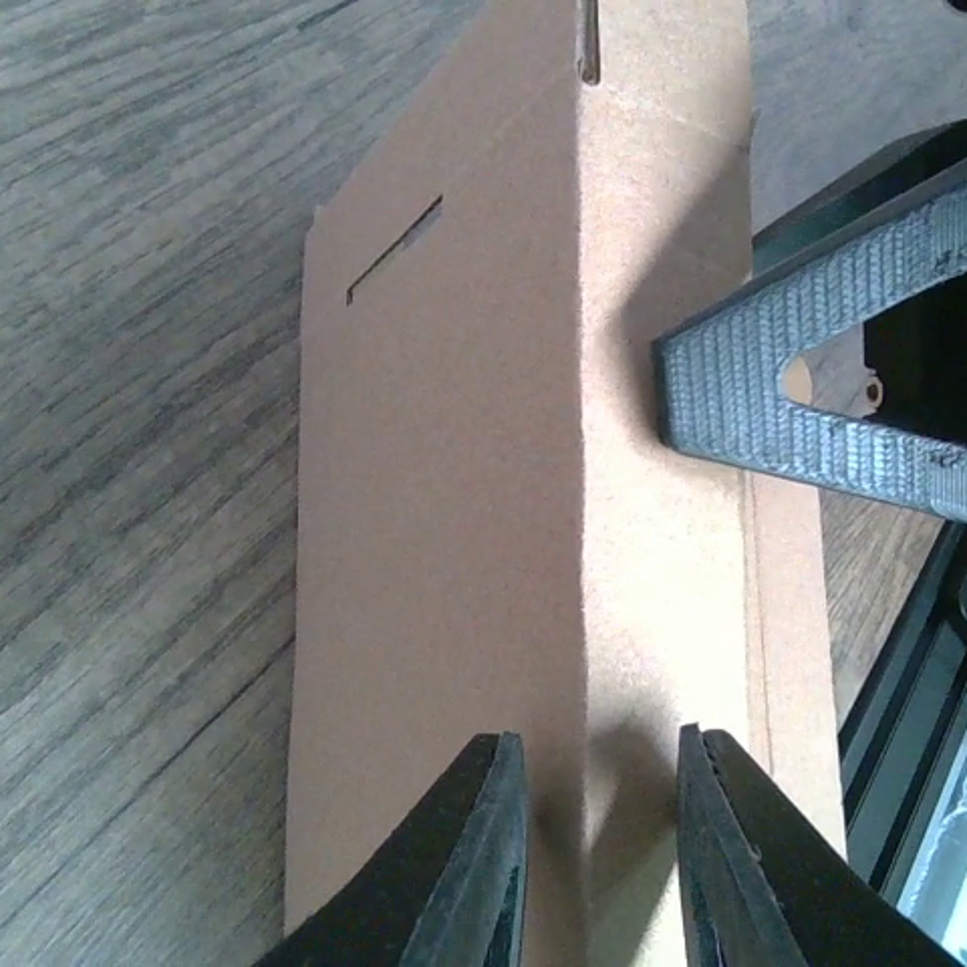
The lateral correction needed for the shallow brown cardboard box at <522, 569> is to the left.
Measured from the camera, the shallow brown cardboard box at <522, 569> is 10.6 centimeters away.
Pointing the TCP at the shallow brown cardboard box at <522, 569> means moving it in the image up.
